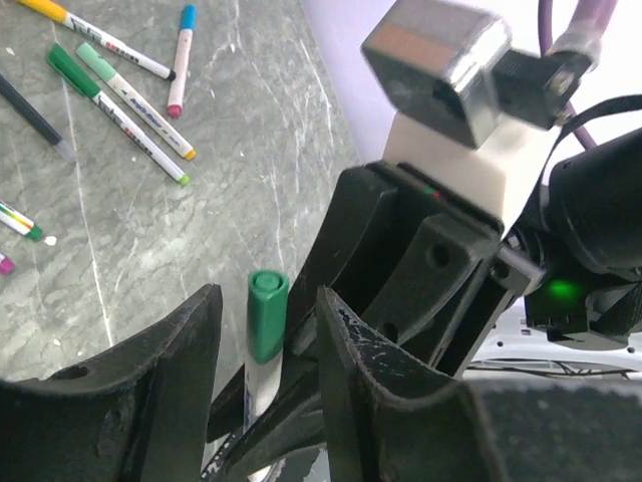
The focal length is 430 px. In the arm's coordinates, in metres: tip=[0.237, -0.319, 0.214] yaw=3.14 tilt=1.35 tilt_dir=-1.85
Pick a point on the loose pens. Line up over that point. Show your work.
Loose pens: pixel (123, 95)
Spot straight below the gripper: (26, 335)
Offset right in the picture ≈ 0.032 m
Offset up in the picture ≈ 0.194 m
Picture right, in the arm's axes = (cos(yaw), sin(yaw)) = (cos(3.14), sin(3.14)) = (-1.000, 0.002)
Picture up, in the arm's axes = (-sin(yaw), cos(yaw)) = (-0.002, -1.000)
Move = offset right * picture right + offset up * picture up = 0.032 * (-1.000, 0.002) + 0.194 * (-0.002, -1.000) = (-0.032, -0.194) m
New position = tip + move = (0.237, -0.319) + (-0.032, -0.194) = (0.205, -0.513) m
Distance to move = sqrt((-0.032)^2 + (-0.194)^2) = 0.197 m
Already lined up (within 0.02 m)? 0.197 >= 0.02, so no
